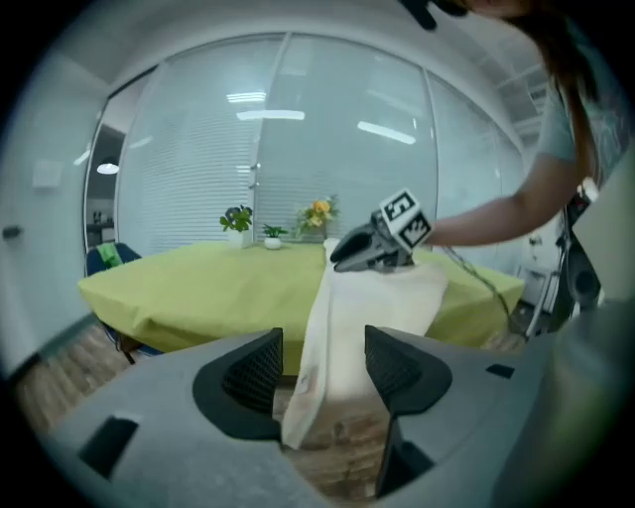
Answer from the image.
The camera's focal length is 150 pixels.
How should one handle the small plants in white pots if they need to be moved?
Hold each one by its pot and keep it upright, rather than pulling on the leaves.

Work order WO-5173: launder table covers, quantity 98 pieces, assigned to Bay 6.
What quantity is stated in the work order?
98 pieces

Estimate how far from the lens the spot at pixel (407, 148) is. Reply in plain English.
70.5 cm, roughly.

Depth to the spot at pixel (278, 354), please. Reply in plain English.
The camera is 8.3 cm from the spot at pixel (278, 354).

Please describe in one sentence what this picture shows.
A person operates a dark hand-held gripper bearing black-and-white markers over a white cloth on a table with a green covering, while the jaws of another gripper appear in the foreground.

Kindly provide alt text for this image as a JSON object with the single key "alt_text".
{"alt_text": "Wide-angle view of a white cloth draped over a green-covered table, with grippers nearby and potted plants in front of frosted glass panels"}

i need the depth for the glazed wall near (297, 160)
Reply in plain English.
The depth is 65.6 cm.

